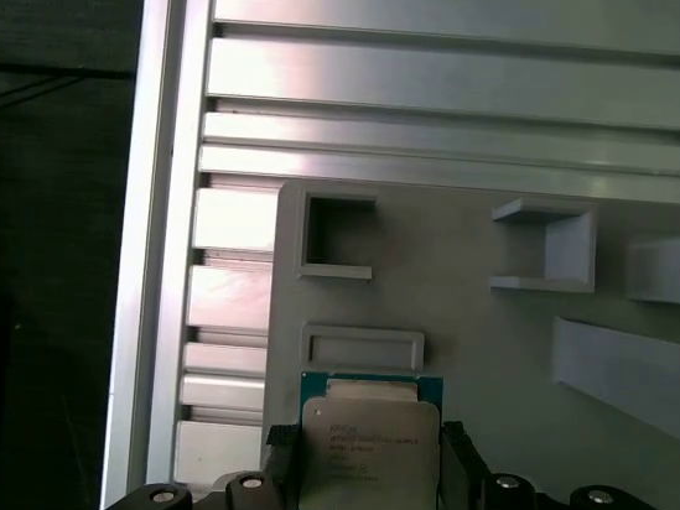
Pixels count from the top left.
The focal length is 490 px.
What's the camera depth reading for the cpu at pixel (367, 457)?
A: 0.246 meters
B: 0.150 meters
B

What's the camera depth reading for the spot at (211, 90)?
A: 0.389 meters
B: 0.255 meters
B

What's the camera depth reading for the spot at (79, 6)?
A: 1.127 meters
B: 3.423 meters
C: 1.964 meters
A

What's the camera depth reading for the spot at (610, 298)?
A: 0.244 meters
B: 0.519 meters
A

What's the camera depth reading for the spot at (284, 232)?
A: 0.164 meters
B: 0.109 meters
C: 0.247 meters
C

